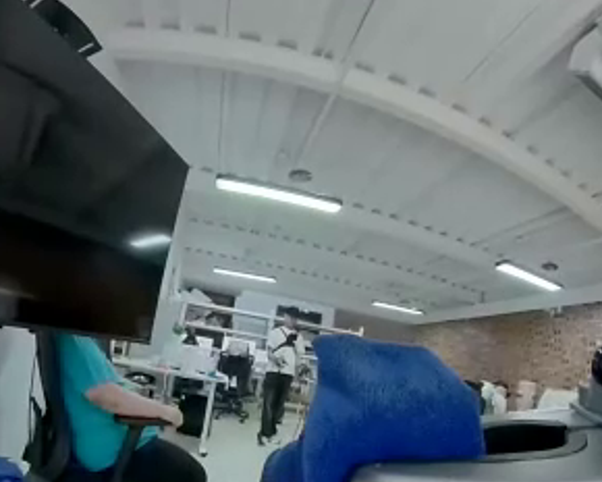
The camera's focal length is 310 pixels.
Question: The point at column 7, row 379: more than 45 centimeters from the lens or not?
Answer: Yes.

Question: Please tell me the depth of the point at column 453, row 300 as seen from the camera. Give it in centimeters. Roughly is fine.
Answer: 464 centimeters.

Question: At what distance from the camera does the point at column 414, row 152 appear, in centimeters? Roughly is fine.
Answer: 284 centimeters.

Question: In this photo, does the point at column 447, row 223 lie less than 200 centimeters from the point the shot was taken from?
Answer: No.

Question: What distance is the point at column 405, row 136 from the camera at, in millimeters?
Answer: 2687 millimeters.

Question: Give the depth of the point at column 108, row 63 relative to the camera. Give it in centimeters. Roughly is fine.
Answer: 186 centimeters.

